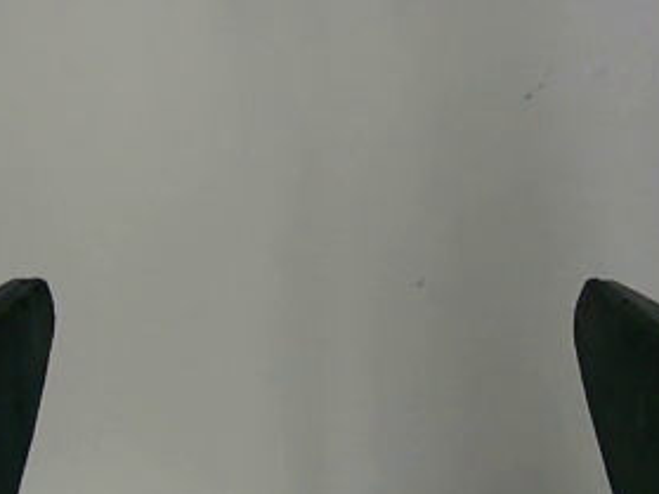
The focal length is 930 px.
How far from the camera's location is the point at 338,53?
0.529 m

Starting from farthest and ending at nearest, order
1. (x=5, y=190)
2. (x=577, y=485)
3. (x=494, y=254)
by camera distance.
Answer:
(x=5, y=190) → (x=494, y=254) → (x=577, y=485)

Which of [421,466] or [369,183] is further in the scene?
[369,183]

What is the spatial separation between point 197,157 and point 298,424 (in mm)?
159

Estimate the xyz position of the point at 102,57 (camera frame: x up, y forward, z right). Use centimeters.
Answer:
(11.3, 54.5, -13.6)

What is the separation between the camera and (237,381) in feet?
1.580

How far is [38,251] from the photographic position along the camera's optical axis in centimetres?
51.4

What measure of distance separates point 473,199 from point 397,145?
5.2cm

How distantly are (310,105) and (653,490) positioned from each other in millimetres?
421

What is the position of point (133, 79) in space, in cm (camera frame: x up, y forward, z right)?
(9.9, 53.9, -11.5)

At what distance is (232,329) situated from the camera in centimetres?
49.0

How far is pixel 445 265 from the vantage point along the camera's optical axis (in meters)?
0.487

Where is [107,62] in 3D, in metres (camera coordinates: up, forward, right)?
(0.110, 0.544, -0.132)

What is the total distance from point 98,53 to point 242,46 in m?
0.088

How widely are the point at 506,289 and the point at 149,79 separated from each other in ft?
0.779

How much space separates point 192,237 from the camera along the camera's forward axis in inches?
19.94

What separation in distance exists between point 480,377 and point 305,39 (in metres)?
0.216

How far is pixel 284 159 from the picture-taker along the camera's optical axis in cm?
51.4

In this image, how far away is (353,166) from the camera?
0.508m

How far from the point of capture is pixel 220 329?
0.490 metres

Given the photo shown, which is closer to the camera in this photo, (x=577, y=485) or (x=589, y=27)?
(x=577, y=485)

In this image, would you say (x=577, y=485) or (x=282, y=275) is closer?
(x=577, y=485)

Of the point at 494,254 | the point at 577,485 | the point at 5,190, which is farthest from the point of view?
the point at 5,190
